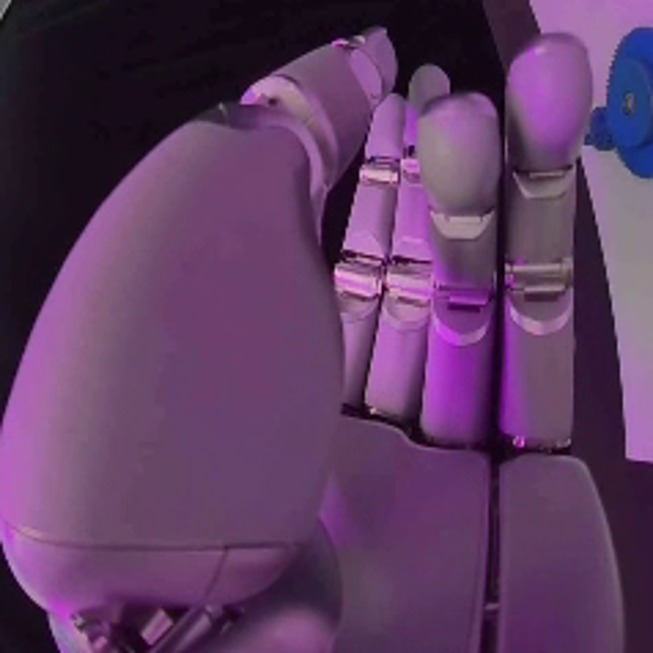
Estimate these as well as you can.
The surface at (91,193) lies at roughly 0.74 m from the camera.
Measured point to point, the surface at (91,193) and the surface at (31,212) are 0.22 m apart.
Measured from the camera, the surface at (78,61) is 0.79 m away.
The camera sees the surface at (223,15) at a depth of 0.74 m.
The surface at (113,97) lies at a distance from the surface at (223,15) of about 0.33 m.
